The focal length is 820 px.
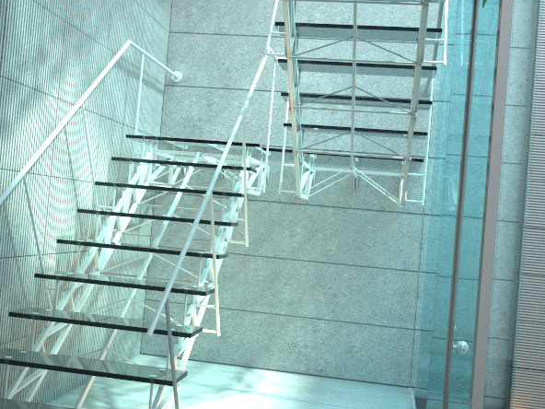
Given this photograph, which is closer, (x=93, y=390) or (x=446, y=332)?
(x=446, y=332)

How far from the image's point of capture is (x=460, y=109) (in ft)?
10.9

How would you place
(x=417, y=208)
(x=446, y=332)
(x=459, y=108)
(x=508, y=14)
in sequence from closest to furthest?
(x=508, y=14)
(x=446, y=332)
(x=459, y=108)
(x=417, y=208)

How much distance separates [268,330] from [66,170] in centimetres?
221

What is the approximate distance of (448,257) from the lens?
334 cm

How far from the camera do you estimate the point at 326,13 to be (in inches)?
234

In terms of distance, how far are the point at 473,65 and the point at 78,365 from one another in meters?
1.94

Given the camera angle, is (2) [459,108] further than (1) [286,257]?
No

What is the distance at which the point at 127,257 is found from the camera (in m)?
5.56

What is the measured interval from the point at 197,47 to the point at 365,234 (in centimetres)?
186

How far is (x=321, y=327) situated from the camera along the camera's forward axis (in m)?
5.89

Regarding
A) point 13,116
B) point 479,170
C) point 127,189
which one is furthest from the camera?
point 127,189

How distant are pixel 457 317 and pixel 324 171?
3.21 meters

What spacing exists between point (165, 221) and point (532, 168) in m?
2.60

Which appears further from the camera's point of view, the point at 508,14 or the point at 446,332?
the point at 446,332

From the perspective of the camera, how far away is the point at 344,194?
5.90 m

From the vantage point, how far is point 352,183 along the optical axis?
19.3 feet

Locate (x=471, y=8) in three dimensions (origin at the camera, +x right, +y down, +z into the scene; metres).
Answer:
(0.77, -0.75, 3.18)

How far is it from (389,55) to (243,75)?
42.0 inches

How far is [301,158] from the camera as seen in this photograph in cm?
497

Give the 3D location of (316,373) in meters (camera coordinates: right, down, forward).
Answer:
(0.31, 1.20, 5.89)

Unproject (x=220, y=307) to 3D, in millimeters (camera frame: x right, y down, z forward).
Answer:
(-383, 752, 5992)

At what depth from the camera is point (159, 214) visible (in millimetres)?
6070
